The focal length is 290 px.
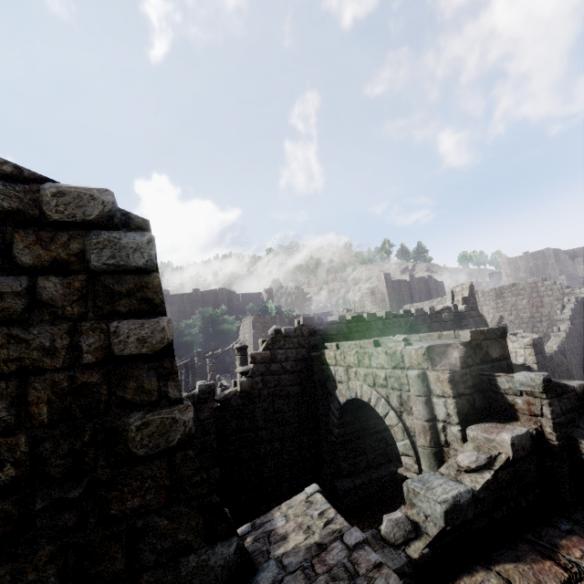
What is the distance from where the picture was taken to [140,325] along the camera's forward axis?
3020 mm

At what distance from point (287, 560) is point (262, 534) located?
93 centimetres

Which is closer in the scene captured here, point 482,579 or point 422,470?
point 482,579

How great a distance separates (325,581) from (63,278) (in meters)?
3.69

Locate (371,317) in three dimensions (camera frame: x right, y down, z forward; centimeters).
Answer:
(333, 105, 1220)

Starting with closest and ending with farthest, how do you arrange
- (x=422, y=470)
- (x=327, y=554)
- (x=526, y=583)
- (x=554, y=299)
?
(x=327, y=554) → (x=526, y=583) → (x=422, y=470) → (x=554, y=299)

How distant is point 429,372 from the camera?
6137 millimetres

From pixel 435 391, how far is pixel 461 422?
0.68m

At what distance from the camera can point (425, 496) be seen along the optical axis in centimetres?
430

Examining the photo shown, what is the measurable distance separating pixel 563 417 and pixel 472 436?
60.0 inches

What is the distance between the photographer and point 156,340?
10.0 feet

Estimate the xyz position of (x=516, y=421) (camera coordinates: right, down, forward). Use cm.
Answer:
(416, 239, 539)

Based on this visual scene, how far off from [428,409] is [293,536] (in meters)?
3.87

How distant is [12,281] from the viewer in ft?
8.91

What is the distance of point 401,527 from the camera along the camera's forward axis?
13.3 ft

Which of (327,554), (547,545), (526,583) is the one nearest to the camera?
(327,554)

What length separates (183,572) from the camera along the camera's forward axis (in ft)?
9.11

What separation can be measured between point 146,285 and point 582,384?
297 inches

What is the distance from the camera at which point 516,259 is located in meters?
77.3

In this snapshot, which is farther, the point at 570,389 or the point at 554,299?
the point at 554,299

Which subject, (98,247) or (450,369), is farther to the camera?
(450,369)

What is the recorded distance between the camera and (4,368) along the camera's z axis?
101 inches

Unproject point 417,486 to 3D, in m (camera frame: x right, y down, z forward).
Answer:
(1.94, 3.01, 4.51)
